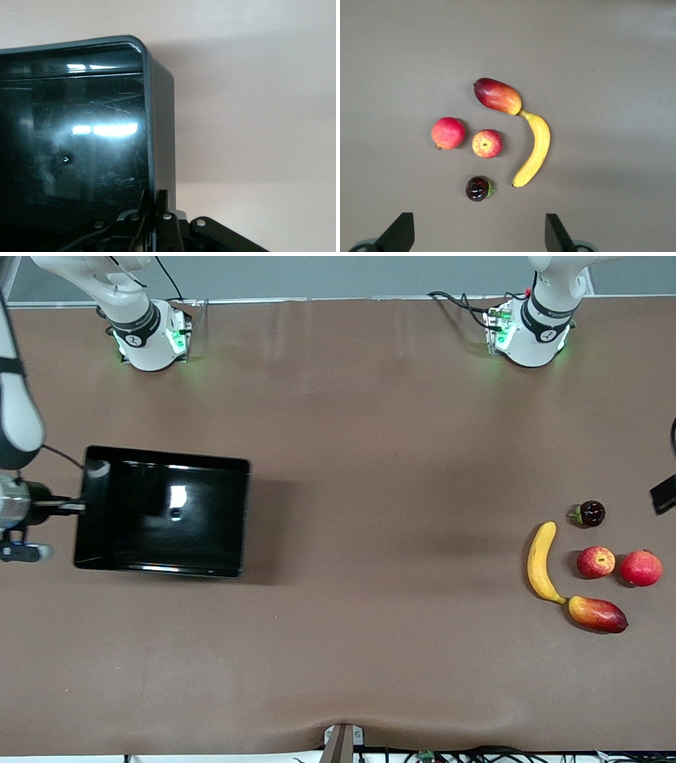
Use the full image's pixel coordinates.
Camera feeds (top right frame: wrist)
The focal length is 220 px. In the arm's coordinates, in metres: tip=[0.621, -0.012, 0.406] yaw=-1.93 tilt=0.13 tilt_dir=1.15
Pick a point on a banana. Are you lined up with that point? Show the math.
Banana: at (537, 147)
Where the gripper would land: (510, 152)
Gap right in the image ≈ 0.065 m
Gap up in the image ≈ 0.016 m
Image right, in the arm's axes = (cos(yaw), sin(yaw)) = (cos(-1.93), sin(-1.93)) = (-0.352, -0.936)
Image up, in the arm's axes = (-sin(yaw), cos(yaw)) = (0.936, -0.352)
Move = gap right × image right + gap up × image up = 0.065 × (-0.352, -0.936) + 0.016 × (0.936, -0.352) = (-0.008, -0.066) m
New position = tip + move = (0.621, -0.012) + (-0.008, -0.066) = (0.613, -0.078) m
Length of the move = √((-0.008)² + (-0.066)²) = 0.066 m
Lined up (within 0.02 m)? 0.066 ≥ 0.02, so no
